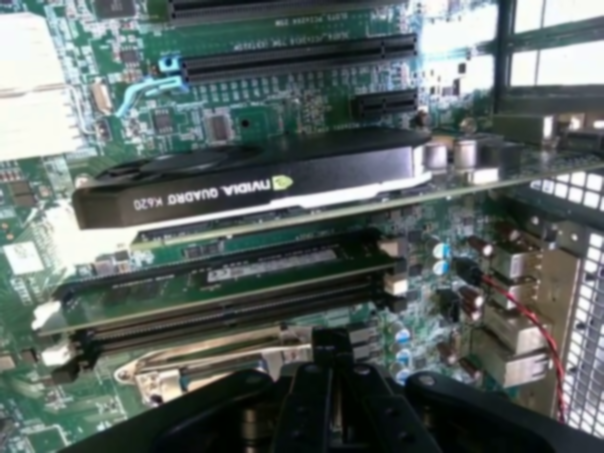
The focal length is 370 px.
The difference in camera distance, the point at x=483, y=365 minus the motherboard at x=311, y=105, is 5.7 centimetres.
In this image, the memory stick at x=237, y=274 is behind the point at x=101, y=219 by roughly 6.6 centimetres.
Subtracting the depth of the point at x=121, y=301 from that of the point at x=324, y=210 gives -5.1 centimetres.
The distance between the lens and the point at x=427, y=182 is 10.4 centimetres.
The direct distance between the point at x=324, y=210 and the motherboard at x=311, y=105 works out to 7.6 centimetres.
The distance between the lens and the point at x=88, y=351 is 15.8 centimetres.
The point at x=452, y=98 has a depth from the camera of 16.2 centimetres.
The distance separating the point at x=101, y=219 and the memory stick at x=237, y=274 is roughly 7.2 centimetres.
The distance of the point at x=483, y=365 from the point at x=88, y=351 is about 20.3 centimetres.
